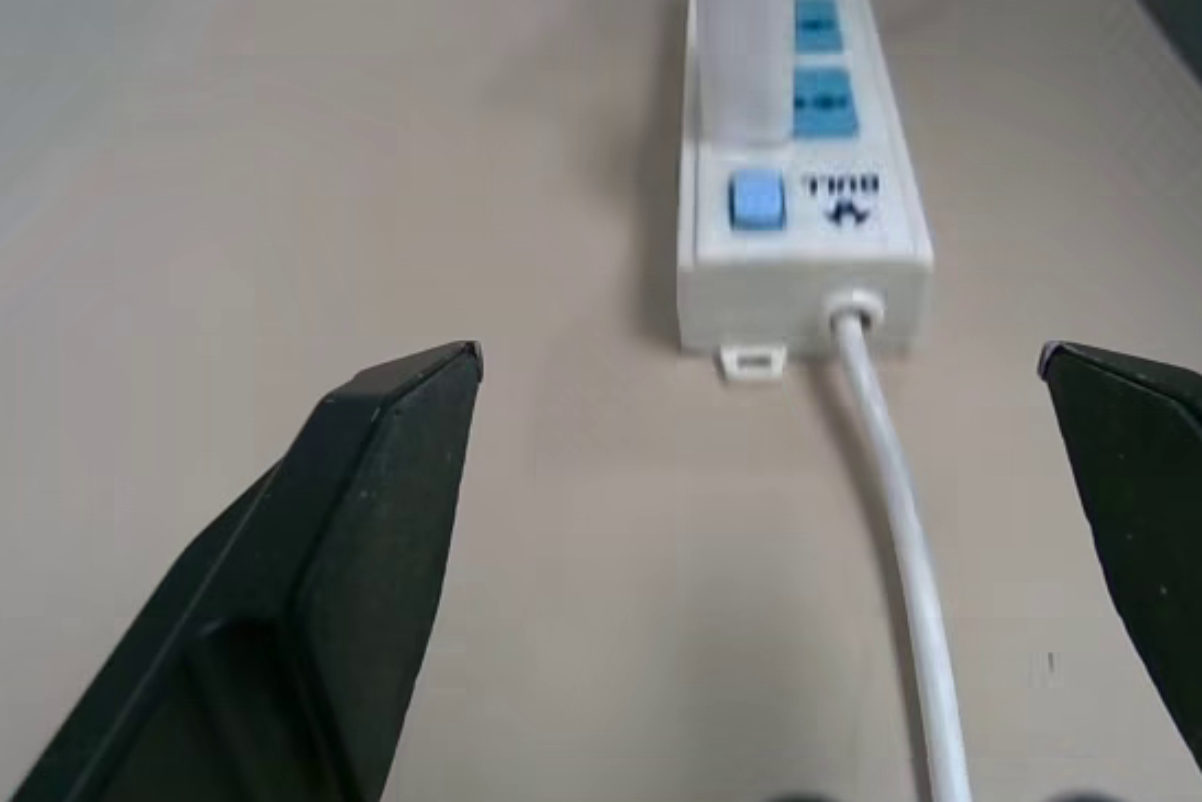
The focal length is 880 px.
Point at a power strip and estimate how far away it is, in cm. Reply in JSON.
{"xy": [800, 229], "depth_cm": 17.4}
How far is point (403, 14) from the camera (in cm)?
31.2
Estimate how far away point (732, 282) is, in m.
0.17
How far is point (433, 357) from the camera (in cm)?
9.5
